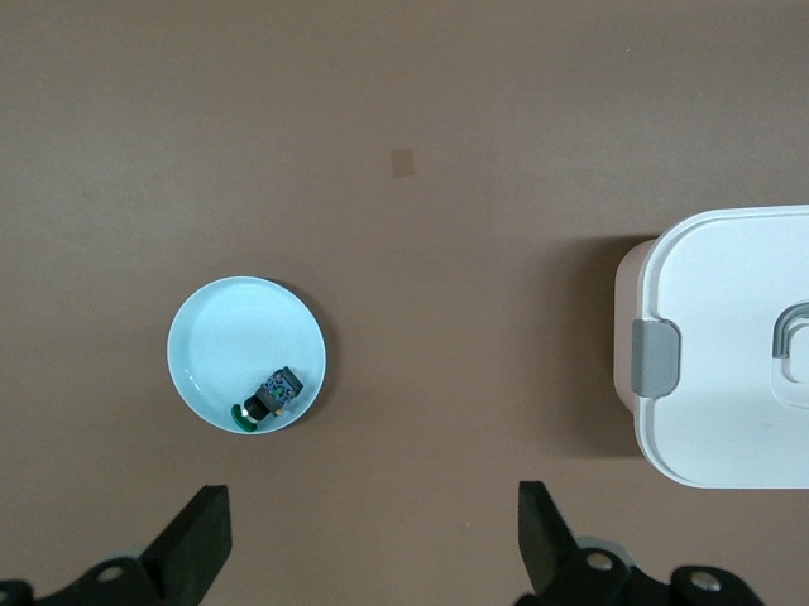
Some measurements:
Prompt: Suppose two copies of the white lidded container at pixel (719, 417) slid sideways at the same speed in opposite directions. Which way, left or right, is the one that exits the photo last going?
(1) right
(2) left
Response: 2

Prompt: If a spotlight crossed the photo starting at the right edge, would it light the white lidded container at pixel (719, 417) before or after lighting the centre?
(1) after
(2) before
Response: 2

Prompt: Splitting the image down the middle, would the left piece hold more or less of the light blue plate at pixel (220, 335) than the right piece?
(1) more
(2) less
Response: 1

